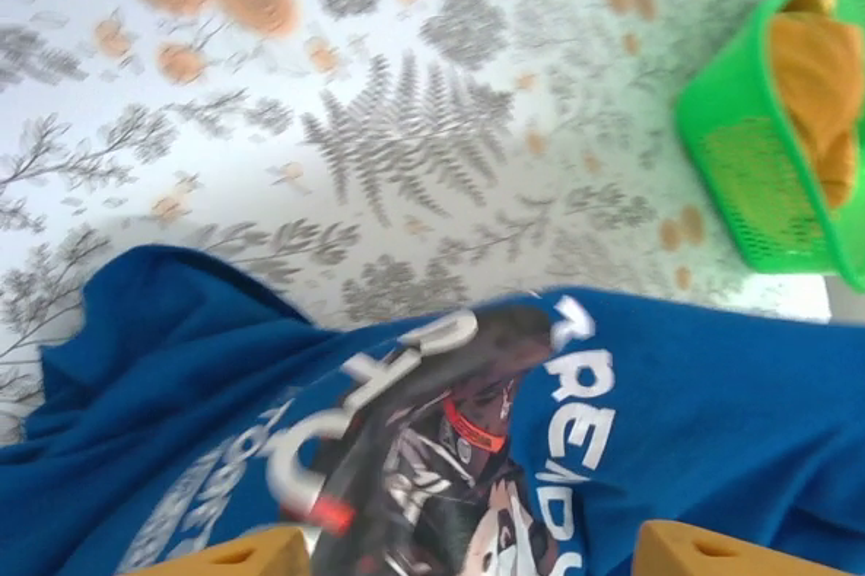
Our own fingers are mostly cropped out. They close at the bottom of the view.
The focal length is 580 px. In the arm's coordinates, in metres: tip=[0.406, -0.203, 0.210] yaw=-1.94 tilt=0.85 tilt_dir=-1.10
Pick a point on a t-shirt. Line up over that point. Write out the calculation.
T-shirt: at (172, 457)
Going straight down, the gripper lands at: (282, 502)
Error right in the image ≈ -0.018 m
Error up in the image ≈ 0.011 m
Image right, in the arm's axes = (cos(yaw), sin(yaw)) = (cos(-1.94), sin(-1.94)) = (-0.361, -0.933)
Image up, in the arm's axes = (-sin(yaw), cos(yaw)) = (0.933, -0.361)
Move = error right * image right + error up * image up = -0.018 * (-0.361, -0.933) + 0.011 * (0.933, -0.361) = (0.017, 0.013) m
Goal = tip + move = (0.406, -0.203) + (0.017, 0.013) = (0.423, -0.190) m
Length of the move = sqrt(0.017^2 + 0.013^2) = 0.021 m
Lined up to begin with (within 0.02 m)? 0.021 >= 0.02, so no
